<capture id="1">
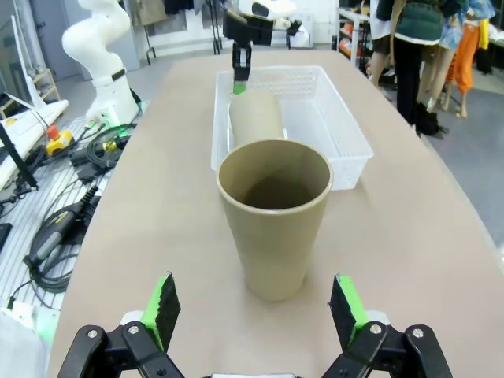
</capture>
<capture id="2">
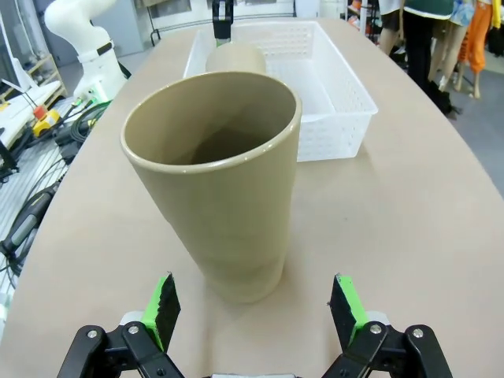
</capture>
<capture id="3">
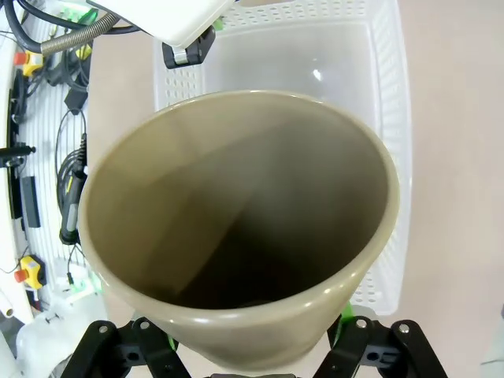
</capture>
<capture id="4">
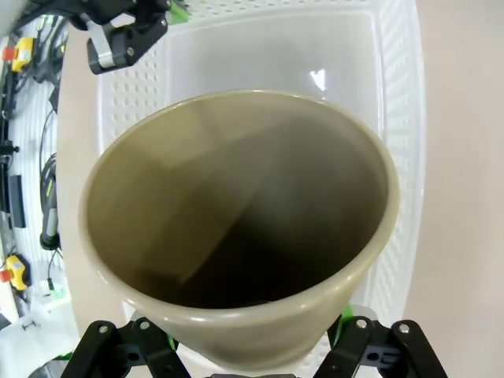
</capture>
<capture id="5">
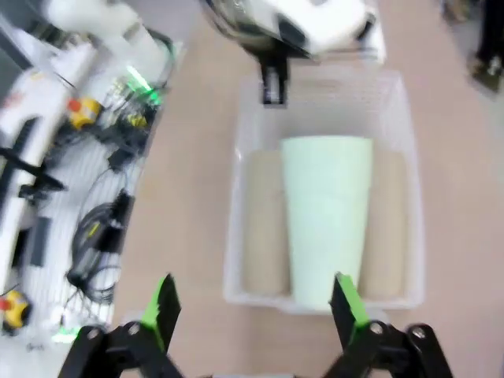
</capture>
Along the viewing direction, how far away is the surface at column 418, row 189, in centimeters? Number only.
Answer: 27.7
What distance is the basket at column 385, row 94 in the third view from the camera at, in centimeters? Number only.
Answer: 25.9
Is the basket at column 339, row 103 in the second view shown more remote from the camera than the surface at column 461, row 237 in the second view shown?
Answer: yep
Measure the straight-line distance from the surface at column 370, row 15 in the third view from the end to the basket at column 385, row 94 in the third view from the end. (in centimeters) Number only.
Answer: 9.4
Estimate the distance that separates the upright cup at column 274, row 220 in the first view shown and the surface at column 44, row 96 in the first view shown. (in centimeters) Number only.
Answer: 357.3
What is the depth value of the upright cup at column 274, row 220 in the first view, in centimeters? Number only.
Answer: 18.9
